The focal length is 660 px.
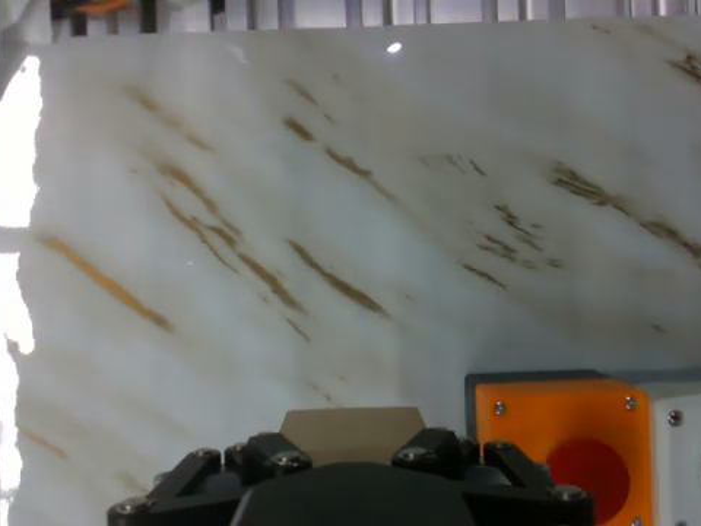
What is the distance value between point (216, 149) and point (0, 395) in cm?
18.6

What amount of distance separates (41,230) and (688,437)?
358 millimetres

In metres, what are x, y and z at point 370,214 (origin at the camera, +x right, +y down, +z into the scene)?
(0.011, -0.029, 0.383)

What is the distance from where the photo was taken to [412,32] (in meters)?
0.383

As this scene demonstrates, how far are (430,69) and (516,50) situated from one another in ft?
0.169

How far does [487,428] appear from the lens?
1.059ft

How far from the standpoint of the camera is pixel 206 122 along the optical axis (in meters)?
0.382

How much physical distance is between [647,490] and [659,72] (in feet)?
0.766

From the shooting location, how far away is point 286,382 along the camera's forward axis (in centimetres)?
38.3

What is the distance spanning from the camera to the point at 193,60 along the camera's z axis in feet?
1.252

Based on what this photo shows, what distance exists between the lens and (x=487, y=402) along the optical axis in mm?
323

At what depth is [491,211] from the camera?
38.3cm

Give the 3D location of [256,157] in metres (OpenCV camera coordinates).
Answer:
(-0.055, -0.061, 0.382)

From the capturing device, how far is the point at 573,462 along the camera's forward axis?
298 mm

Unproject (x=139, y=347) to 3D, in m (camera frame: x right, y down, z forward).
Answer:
(-0.121, 0.048, 0.382)

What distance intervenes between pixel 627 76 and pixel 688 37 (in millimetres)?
43

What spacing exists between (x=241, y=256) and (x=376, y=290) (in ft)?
0.263

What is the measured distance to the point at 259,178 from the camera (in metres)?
0.382
